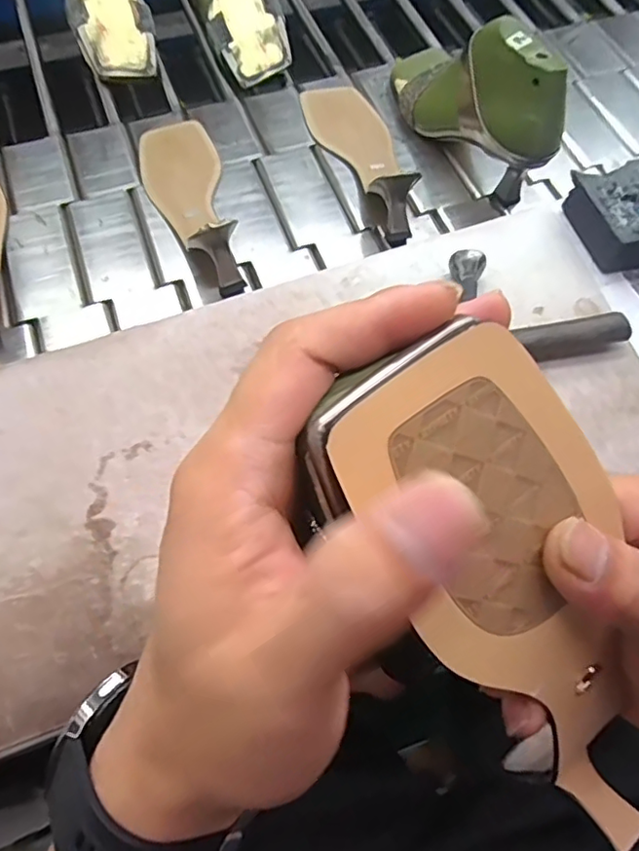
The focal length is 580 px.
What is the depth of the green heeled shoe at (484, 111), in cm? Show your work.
Opposite edges: (420, 50), (545, 164)
Physical span across the view ≈ 16.1 cm
Span in pixels = √((545 - 420)² + (164 - 50)²) = 169 px
Distance = focal length · physical span / span in pixels = 580 · 16.1 / 169 = 55.3 cm
